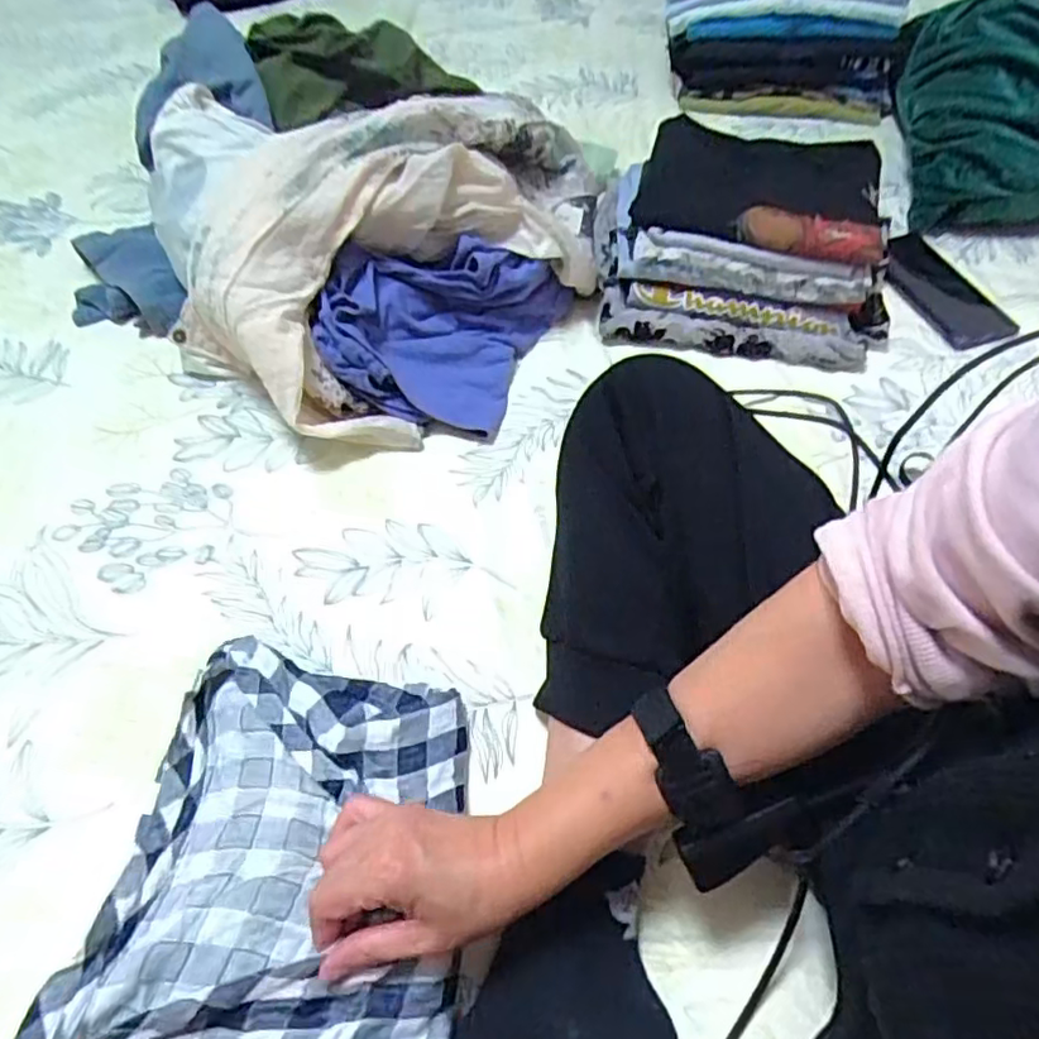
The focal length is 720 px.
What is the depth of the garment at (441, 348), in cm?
65.2
